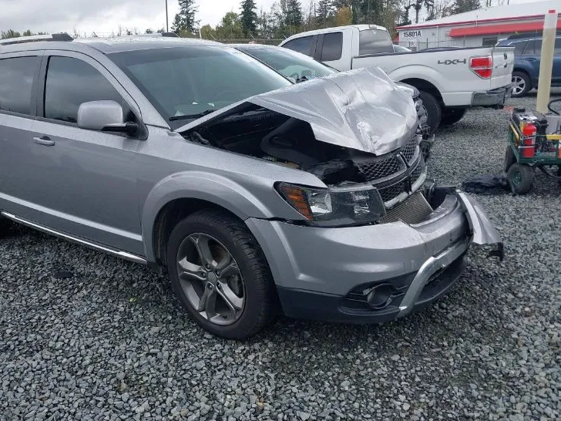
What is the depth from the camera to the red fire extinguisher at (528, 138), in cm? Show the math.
Edges: (529, 122), (529, 157)
True span across the view ≈ 36.2 cm
Apparent span = 157 − 122 = 35 px
Focal length ≈ 540 px
Distance from the camera = focal length × true span / apparent span = 540 × 36.2 / 35 = 558.5 cm
